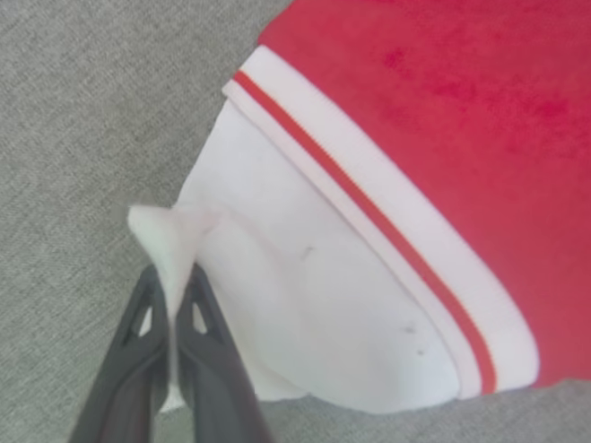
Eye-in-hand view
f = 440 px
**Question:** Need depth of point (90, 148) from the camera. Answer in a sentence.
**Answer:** The distance from the camera to point (90, 148) comes out to 5.2 inches.

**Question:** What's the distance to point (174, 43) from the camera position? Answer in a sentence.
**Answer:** The camera is separated from point (174, 43) by 5.4 inches.

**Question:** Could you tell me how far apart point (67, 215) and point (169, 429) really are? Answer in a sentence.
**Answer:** The distance from point (67, 215) to point (169, 429) is 3.0 inches.

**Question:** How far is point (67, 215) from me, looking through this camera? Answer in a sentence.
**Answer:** The camera sees point (67, 215) at a depth of 5.1 inches.

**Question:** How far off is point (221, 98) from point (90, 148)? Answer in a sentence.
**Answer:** The distance separating point (90, 148) and point (221, 98) is roughly 1.8 inches.

